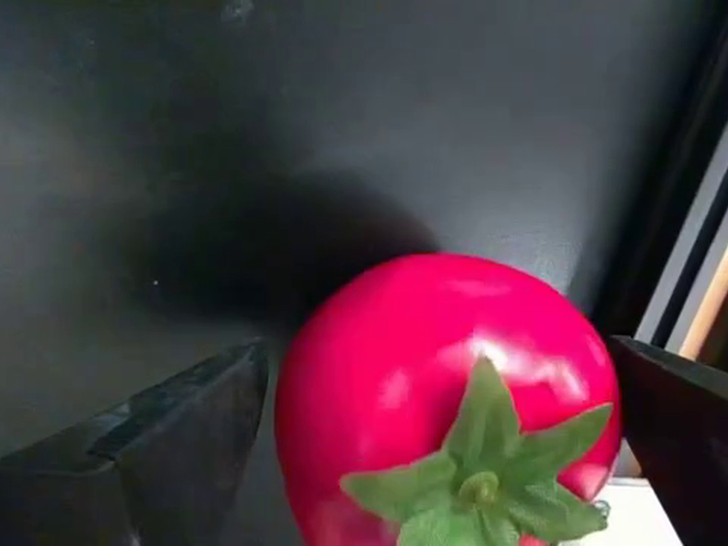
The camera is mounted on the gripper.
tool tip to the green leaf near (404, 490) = 1.5 inches
